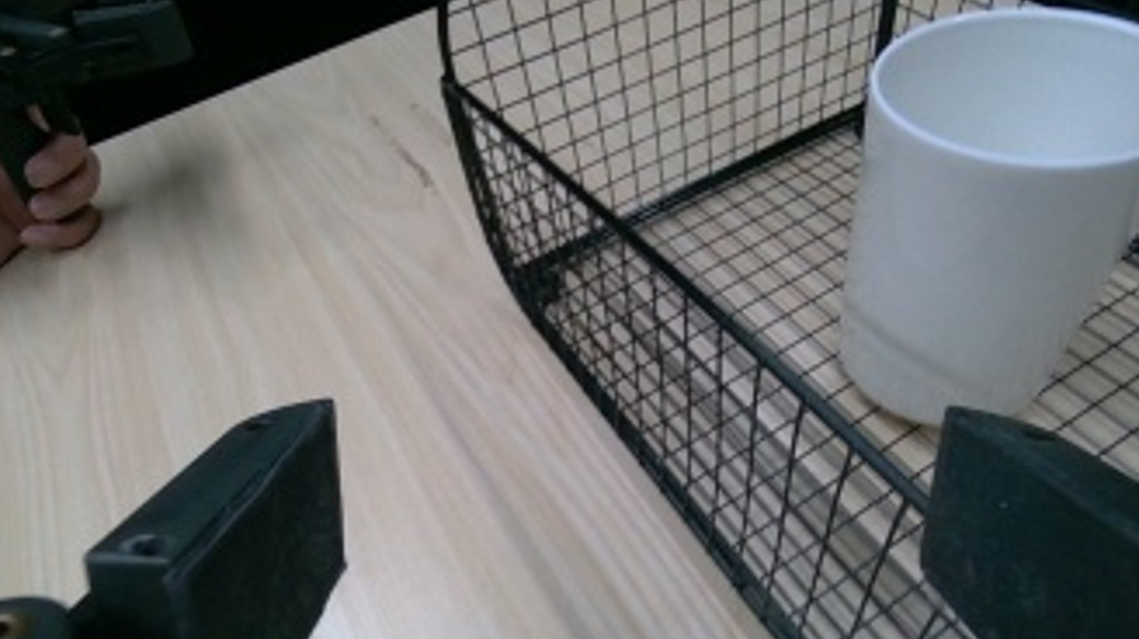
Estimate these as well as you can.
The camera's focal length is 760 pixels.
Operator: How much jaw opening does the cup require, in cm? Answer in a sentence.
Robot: In reality, the cup is 7.3 centimetres wide.
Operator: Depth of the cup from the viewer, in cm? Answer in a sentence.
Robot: Relative to the camera, the cup sits at a depth of 17.4 centimetres.
